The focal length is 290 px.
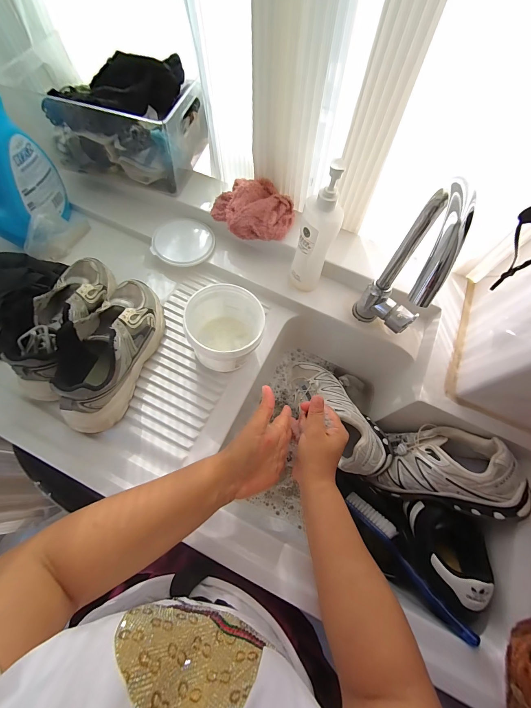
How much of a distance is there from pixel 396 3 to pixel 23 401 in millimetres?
726

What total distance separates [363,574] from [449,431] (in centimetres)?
28.8

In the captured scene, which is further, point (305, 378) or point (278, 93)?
point (305, 378)

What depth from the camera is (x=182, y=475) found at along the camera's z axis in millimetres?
331

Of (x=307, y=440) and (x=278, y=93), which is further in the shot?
(x=278, y=93)

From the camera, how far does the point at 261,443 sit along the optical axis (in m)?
0.34

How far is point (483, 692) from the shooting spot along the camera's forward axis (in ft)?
1.19

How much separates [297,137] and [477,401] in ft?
1.70

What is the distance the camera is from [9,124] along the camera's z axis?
49.6 cm

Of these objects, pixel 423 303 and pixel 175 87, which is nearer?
pixel 423 303

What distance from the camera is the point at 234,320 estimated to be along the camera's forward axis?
1.730 ft

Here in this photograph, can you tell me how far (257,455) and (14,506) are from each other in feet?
3.47

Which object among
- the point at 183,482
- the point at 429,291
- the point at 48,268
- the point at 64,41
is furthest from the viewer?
the point at 64,41

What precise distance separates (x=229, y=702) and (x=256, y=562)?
0.20 meters

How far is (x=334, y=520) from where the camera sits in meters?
0.34

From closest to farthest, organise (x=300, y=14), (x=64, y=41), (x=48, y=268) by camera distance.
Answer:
1. (x=300, y=14)
2. (x=48, y=268)
3. (x=64, y=41)

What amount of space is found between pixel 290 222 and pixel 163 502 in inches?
20.71

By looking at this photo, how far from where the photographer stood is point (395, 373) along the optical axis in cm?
58.6

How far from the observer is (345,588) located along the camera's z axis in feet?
1.01

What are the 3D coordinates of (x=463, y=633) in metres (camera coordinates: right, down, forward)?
(0.261, 0.368, 0.385)

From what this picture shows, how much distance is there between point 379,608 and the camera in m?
0.29

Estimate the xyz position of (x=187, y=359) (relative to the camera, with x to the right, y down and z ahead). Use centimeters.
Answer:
(-13.9, 0.9, 52.2)

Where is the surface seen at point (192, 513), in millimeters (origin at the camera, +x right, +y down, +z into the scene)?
(-80, 176, 321)
